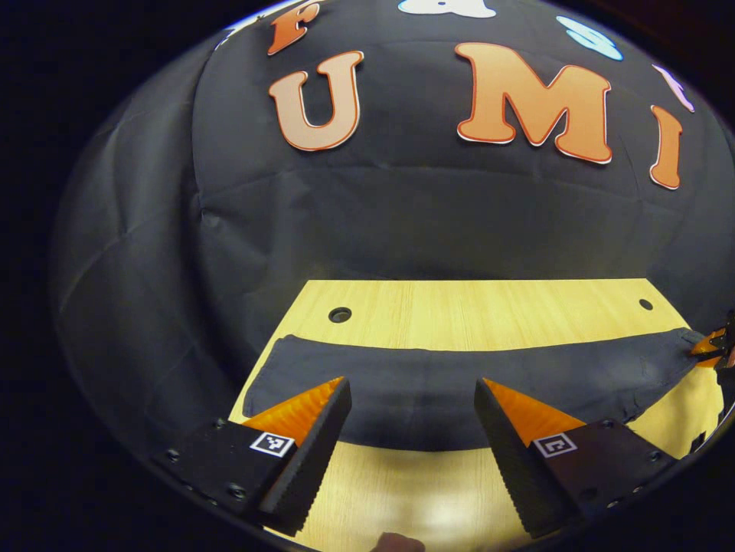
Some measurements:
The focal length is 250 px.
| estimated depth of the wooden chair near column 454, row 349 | not found |
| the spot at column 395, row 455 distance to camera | 22.8 centimetres |
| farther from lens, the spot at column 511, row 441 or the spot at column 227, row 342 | the spot at column 227, row 342 |
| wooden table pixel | column 475, row 314 |
